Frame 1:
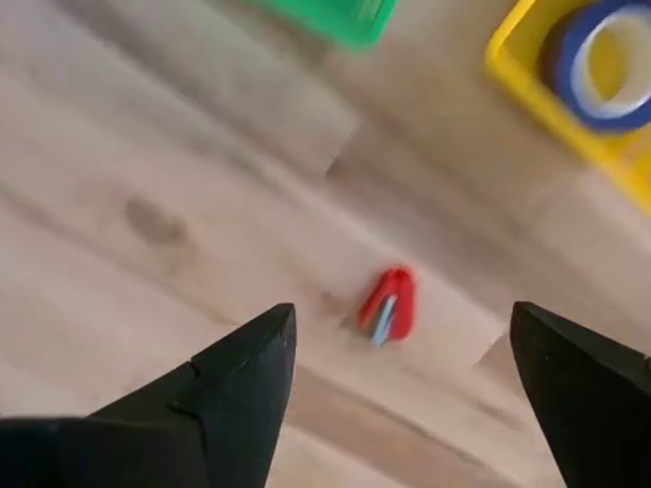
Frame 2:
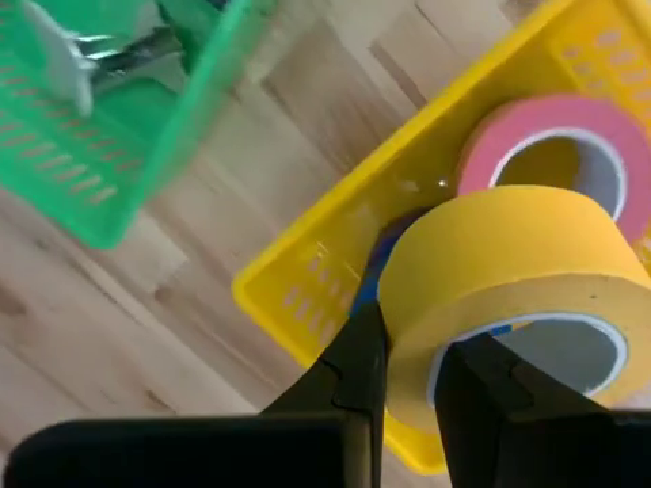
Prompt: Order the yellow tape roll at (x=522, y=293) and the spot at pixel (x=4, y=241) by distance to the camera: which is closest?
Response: Pretty sure it's the yellow tape roll at (x=522, y=293).

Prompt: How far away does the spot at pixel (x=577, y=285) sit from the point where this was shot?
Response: The camera is 74mm from the spot at pixel (x=577, y=285).

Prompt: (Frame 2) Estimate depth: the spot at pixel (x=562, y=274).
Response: Roughly 72mm.

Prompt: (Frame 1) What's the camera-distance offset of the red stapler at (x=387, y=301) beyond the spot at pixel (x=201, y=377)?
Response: About 185mm.

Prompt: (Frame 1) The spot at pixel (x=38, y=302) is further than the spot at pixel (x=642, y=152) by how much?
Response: The spot at pixel (x=38, y=302) sits 37mm further back.

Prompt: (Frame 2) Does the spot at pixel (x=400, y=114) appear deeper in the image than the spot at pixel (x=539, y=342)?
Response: Yes

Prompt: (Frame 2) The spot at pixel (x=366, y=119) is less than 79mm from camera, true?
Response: No

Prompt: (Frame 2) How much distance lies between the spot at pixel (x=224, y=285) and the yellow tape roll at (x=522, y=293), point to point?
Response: Looks like 179mm.

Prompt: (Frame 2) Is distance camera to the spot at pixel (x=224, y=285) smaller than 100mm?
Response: No

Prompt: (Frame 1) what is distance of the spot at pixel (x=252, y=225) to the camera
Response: 244mm from the camera.

